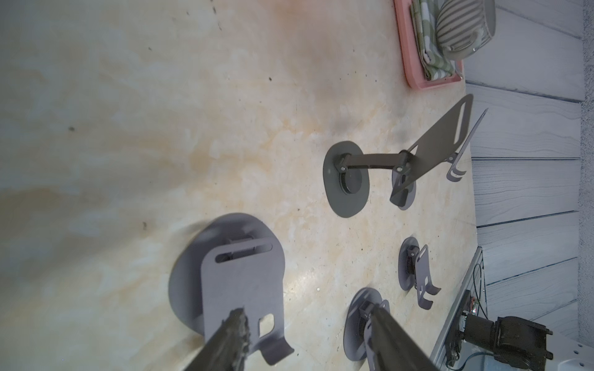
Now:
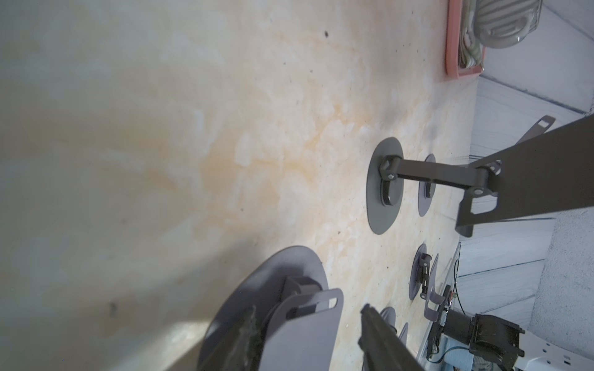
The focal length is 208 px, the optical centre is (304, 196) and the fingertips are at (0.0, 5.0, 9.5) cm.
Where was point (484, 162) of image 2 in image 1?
[408, 149]
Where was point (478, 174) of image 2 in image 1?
[401, 157]
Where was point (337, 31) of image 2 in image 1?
[279, 76]
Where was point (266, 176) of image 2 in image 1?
[231, 165]
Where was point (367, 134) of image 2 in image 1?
[317, 138]
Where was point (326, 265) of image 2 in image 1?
[287, 232]
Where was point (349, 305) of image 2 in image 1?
[319, 272]
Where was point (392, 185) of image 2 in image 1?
[349, 176]
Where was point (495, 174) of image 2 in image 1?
[413, 155]
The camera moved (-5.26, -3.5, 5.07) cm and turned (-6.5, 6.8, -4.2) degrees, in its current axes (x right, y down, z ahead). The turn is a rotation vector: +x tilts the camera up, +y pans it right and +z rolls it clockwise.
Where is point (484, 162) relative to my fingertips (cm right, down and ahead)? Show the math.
Same point in image 1: (408, 149)
Lens distortion: small
Corrected for the turn = (408, 149) rotated by (6.5, -6.8, 4.2) degrees = (385, 133)
Disparity in x = 385 - 484 = -99 px
Pixels from centre = 385 - 304 = 81 px
Depth = (focal length · move right - pixels from centre · move ahead) / disparity = (208 · (-5.26) - 81 · 5.07) / (-99) = (-1094.08 - 410.67) / (-99) = -1504.75 / (-99) = 15.2 cm
Right of the camera = (x - centre x) · depth / focal length = (484 - 304) · 15.2 / 208 = 13.2 cm
Down from the camera = (y - centre y) · depth / focal length = (162 - 196) · 15.2 / 208 = -2.5 cm
From the fingertips = (right, down, depth) - fingertips = (13.2, -2.5, 15.2) - (0.0, 5.0, 9.5) = (13.2, -7.5, 5.7) cm
Between the fingers? no
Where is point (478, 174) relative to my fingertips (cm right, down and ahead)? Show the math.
Same point in image 1: (401, 157)
Lens distortion: small
Corrected for the turn = (401, 157) rotated by (6.5, -6.8, 4.2) degrees = (378, 141)
Disparity in x = 378 - 478 = -100 px
Pixels from centre = 378 - 304 = 74 px
Depth = (focal length · move right - pixels from centre · move ahead) / disparity = (208 · (-5.26) - 74 · 5.07) / (-100) = (-1094.08 - 375.18) / (-100) = -1469.26 / (-100) = 14.7 cm
Right of the camera = (x - centre x) · depth / focal length = (478 - 304) · 14.7 / 208 = 12.3 cm
Down from the camera = (y - centre y) · depth / focal length = (174 - 196) · 14.7 / 208 = -1.6 cm
From the fingertips = (right, down, depth) - fingertips = (12.3, -1.6, 14.7) - (0.0, 5.0, 9.5) = (12.3, -6.6, 5.2) cm
Between the fingers? no
